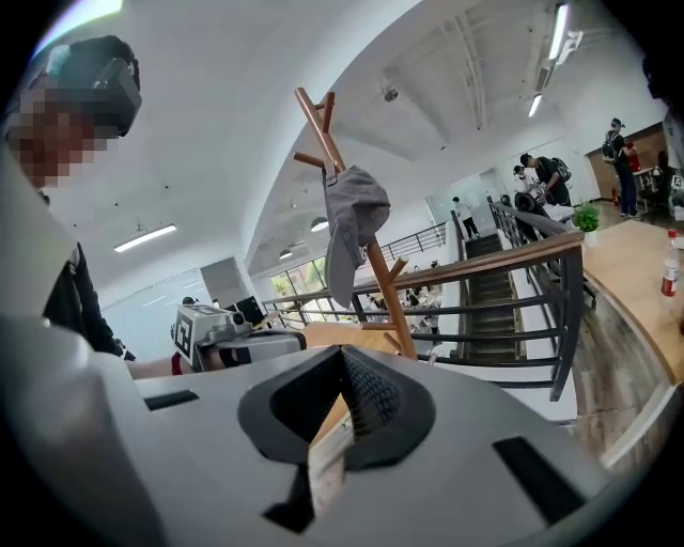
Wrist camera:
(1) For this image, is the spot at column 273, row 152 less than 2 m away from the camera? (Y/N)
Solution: Y
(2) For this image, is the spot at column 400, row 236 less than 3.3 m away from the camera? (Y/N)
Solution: N
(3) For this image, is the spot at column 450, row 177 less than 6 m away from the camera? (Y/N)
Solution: Y
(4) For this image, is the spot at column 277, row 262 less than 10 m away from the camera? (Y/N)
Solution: Y
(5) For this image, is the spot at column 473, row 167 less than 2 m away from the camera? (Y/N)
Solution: N
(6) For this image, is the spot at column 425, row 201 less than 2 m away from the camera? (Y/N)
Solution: N
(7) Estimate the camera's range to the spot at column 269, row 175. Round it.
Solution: 1.2 m
